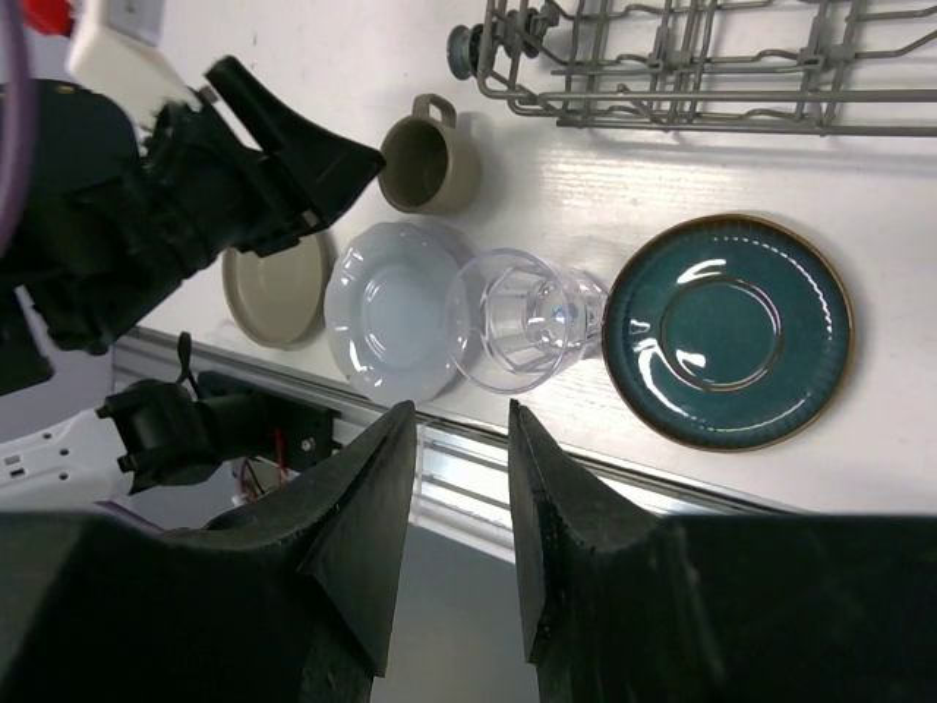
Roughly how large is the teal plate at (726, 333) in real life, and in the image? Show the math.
Physical size ≈ 13.9 cm
Opposite edges: (728, 216), (728, 450)
Size in the image = 450 - 216 = 234 px
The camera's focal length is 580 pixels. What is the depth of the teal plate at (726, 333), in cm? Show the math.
Depth = focal length · physical size / size in the image = 580 · 13.9 / 234 = 34.5 cm
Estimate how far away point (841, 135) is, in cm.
30.7
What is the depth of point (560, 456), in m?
0.11
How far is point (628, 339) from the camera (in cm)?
37.4
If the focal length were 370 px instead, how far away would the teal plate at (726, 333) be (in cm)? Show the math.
Depth = focal length · physical size / size in the image = 370 · 13.9 / 234 = 22.0 cm
